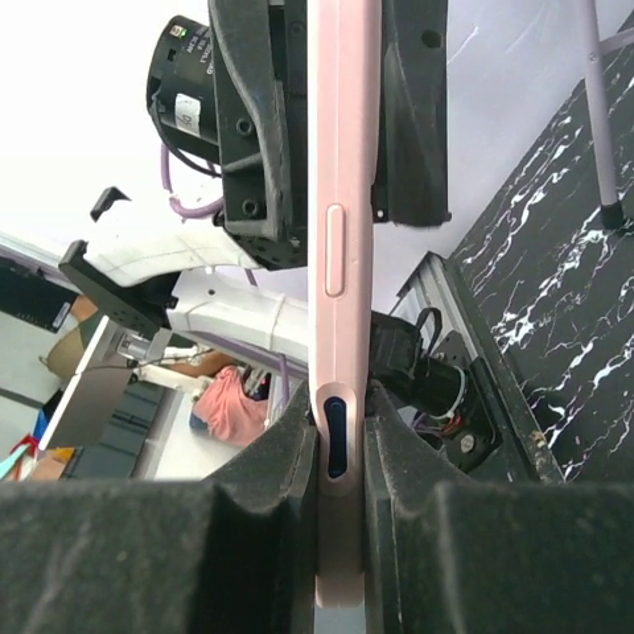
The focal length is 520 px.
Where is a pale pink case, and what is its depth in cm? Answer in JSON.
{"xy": [344, 27], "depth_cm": 9.0}
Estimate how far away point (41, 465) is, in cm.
235.9
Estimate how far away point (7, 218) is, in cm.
77.8
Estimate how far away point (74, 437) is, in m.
1.00
